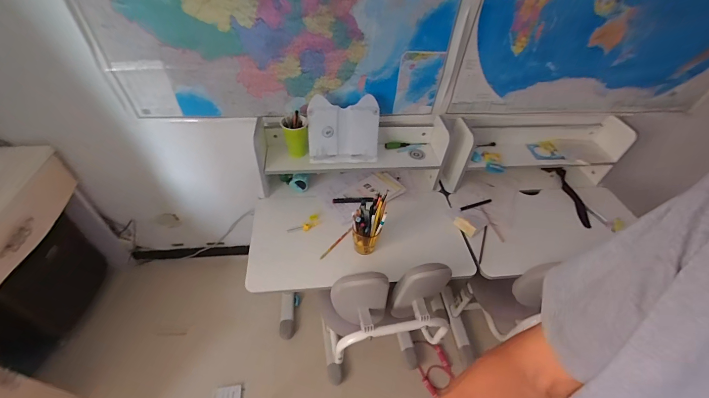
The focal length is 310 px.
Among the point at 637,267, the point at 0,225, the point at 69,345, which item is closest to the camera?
the point at 637,267

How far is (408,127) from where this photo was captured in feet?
3.852

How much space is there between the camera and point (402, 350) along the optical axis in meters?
1.334

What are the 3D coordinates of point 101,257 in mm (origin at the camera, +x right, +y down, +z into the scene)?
(-1148, 268, 1399)

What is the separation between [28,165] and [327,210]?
966mm

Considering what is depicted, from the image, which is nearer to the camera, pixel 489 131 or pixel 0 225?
pixel 0 225

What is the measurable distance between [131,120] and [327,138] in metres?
0.659

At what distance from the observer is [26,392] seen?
3.034 ft

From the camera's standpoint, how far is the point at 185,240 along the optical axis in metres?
1.510

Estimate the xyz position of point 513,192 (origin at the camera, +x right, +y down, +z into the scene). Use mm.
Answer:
(643, -26, 1244)

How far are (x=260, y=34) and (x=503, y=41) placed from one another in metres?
0.788

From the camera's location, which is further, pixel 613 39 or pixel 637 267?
pixel 613 39

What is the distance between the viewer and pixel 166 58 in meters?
0.889

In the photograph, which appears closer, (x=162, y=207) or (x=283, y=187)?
(x=283, y=187)

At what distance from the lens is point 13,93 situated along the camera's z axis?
91.8 centimetres

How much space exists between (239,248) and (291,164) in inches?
30.58

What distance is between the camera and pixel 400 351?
1332 mm

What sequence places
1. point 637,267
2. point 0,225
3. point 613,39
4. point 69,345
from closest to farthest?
point 637,267 < point 0,225 < point 613,39 < point 69,345

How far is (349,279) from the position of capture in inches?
30.38

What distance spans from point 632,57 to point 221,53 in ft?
4.384

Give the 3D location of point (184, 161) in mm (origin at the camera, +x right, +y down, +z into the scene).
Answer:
(-652, -143, 1182)

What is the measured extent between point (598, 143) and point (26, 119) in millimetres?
2053

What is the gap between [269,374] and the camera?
1.305 meters
